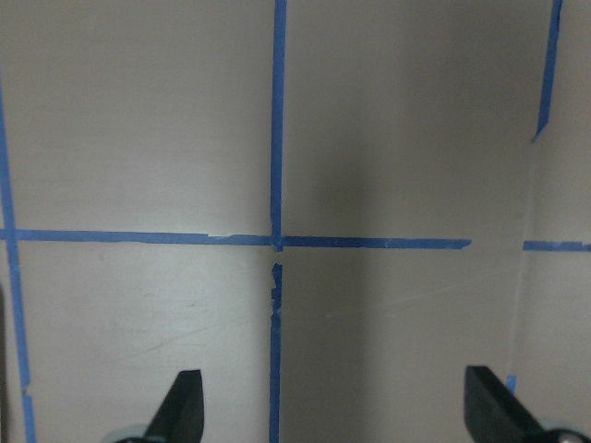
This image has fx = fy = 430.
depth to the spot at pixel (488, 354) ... 0.440 m.
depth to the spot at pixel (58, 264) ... 0.390 m.
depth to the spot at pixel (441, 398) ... 0.447 m.
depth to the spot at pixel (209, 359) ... 0.420 m.
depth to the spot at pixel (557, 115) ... 0.393 m.
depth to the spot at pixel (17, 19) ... 0.344 m.
